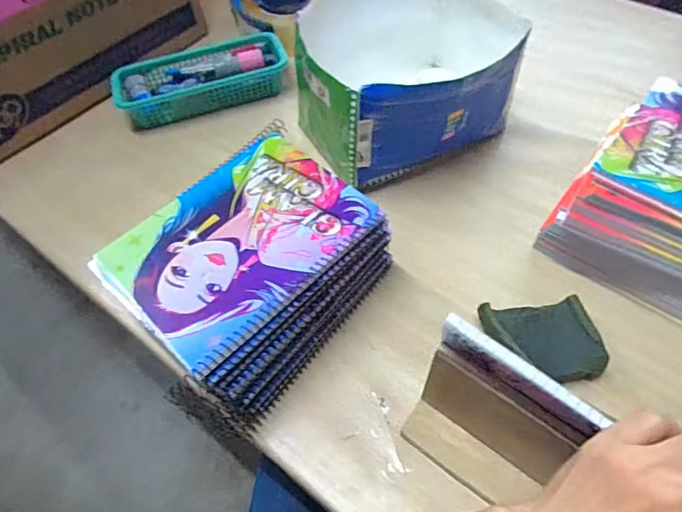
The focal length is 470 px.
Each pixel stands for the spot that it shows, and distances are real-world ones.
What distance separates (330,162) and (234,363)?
0.306 meters

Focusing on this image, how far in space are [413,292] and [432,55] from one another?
0.382 metres

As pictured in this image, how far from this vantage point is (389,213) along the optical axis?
0.541 metres

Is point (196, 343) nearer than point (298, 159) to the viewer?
Yes

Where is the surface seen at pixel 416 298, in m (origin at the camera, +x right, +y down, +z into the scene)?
(0.075, 0.042, 0.469)

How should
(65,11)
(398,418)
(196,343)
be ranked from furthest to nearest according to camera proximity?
1. (65,11)
2. (398,418)
3. (196,343)

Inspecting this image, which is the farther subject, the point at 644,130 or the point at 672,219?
the point at 644,130

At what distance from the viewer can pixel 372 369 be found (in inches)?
16.76

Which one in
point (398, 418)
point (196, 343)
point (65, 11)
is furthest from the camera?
point (65, 11)

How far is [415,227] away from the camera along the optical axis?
0.529m

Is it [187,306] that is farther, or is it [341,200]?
[341,200]

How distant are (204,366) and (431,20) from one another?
53.6 centimetres

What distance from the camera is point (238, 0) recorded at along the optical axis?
728mm

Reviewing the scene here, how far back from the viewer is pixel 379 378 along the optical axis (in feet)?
1.383

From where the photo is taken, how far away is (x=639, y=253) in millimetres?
408

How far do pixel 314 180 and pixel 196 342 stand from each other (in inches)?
6.83

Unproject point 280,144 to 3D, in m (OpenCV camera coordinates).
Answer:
(-0.058, -0.108, 0.454)

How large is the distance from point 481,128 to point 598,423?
38.5cm

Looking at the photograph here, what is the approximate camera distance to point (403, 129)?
479mm

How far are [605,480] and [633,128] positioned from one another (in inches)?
12.53

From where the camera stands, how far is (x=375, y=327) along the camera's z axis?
1.475ft

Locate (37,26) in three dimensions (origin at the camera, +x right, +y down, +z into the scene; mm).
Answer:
(-371, -281, 576)

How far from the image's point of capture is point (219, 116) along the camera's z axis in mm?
669
